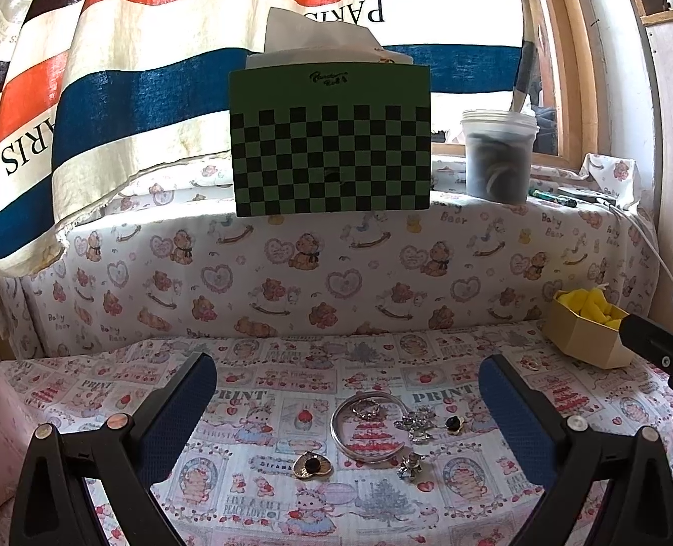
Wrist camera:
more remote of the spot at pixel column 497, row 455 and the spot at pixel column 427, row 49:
The spot at pixel column 427, row 49.
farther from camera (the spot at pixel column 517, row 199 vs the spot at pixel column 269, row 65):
The spot at pixel column 517, row 199.
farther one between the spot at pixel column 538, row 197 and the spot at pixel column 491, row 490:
The spot at pixel column 538, row 197.
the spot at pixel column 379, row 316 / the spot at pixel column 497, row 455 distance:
19.3 centimeters.
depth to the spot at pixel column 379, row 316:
33.1 centimeters.
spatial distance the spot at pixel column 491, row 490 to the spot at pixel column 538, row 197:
37.0 centimeters.
